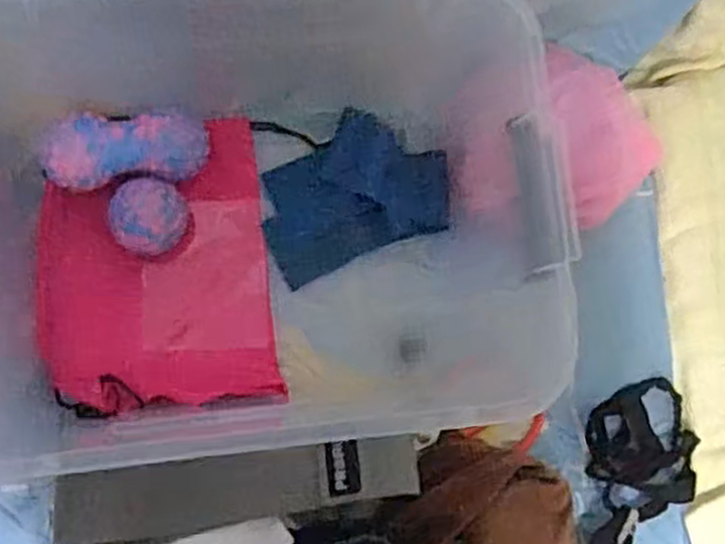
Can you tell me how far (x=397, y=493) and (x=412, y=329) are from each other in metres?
0.15

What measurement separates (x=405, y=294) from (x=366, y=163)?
13.4 centimetres

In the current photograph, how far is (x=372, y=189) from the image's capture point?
770mm

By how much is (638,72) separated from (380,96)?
34.3 cm

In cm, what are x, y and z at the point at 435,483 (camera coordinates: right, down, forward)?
(6.7, 19.3, 71.5)

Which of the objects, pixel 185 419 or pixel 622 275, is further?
pixel 622 275

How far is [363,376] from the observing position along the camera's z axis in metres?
0.75

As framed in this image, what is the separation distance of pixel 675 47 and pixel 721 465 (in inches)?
17.83

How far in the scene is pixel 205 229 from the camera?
74.2 cm

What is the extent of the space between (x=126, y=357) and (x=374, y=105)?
0.33 m

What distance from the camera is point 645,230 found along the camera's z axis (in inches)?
32.49

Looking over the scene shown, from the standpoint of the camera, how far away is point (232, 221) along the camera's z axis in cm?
75.1

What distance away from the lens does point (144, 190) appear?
69.4 cm

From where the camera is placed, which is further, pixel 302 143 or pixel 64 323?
pixel 302 143

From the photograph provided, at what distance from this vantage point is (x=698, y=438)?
81.7 cm

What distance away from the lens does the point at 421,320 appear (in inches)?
29.79

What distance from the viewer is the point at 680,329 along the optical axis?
0.83 metres

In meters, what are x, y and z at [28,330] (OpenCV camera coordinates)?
(-0.304, 0.054, 0.716)

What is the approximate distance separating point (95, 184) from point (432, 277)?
319 millimetres

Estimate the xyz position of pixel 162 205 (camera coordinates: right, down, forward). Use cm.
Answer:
(-17.7, -5.9, 69.5)

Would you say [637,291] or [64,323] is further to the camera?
[637,291]
